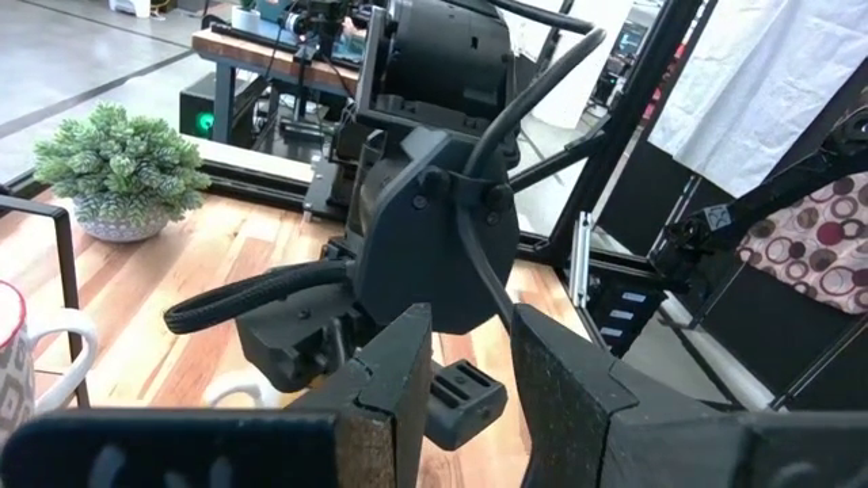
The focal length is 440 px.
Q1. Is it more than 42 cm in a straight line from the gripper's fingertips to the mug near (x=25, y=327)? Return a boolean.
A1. false

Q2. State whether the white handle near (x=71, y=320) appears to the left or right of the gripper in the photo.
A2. left

